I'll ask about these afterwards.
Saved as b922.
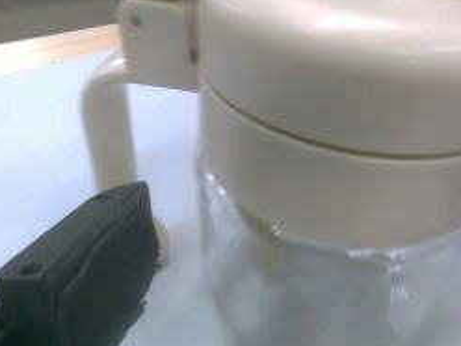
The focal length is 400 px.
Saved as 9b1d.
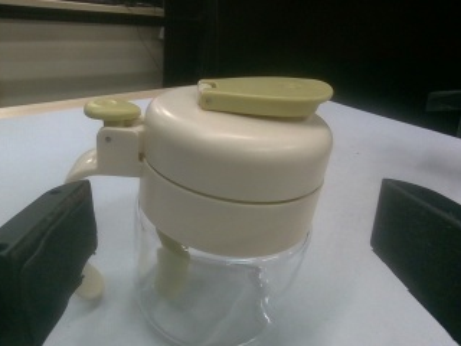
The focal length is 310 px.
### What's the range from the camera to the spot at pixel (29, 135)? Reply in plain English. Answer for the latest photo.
319 mm or so.

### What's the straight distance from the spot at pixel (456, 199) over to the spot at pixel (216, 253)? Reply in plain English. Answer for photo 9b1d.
Estimated: 341 mm.

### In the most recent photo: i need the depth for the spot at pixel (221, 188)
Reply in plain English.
That's 109 mm.

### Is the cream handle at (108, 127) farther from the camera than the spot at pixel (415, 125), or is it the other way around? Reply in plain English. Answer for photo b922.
Looks like the cream handle at (108, 127).

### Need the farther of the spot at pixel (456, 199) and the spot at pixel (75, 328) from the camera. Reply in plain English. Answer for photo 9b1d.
The spot at pixel (456, 199) is farther.

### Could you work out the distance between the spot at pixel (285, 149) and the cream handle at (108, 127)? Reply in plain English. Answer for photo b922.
Roughly 66 mm in a straight line.

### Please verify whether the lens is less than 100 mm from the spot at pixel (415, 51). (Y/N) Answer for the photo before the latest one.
Y

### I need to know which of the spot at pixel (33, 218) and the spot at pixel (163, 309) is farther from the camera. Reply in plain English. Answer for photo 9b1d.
The more distant is the spot at pixel (163, 309).

